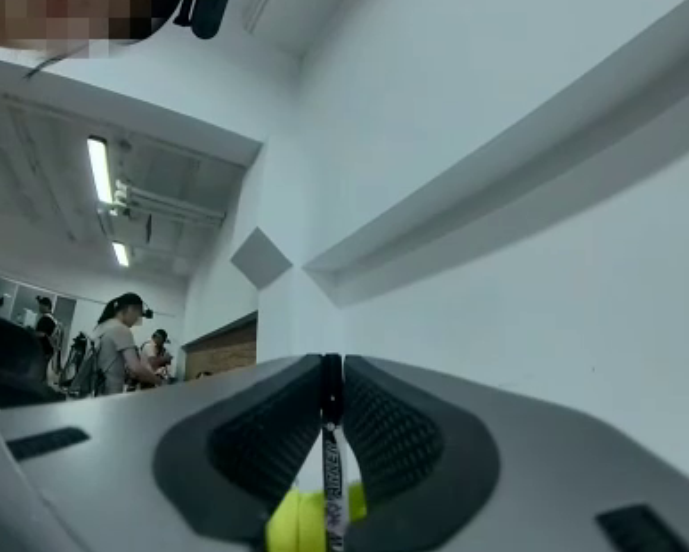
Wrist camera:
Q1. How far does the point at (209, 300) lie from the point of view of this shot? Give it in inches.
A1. Looks like 118.5 inches.

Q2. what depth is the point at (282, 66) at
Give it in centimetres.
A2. Its depth is about 156.3 centimetres.

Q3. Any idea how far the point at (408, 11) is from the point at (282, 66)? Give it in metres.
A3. Somewhere around 1.249 metres.

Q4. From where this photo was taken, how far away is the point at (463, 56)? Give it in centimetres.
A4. It's 51.1 centimetres away.

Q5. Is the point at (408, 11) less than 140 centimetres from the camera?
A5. yep

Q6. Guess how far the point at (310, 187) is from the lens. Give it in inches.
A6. Depth: 43.7 inches.

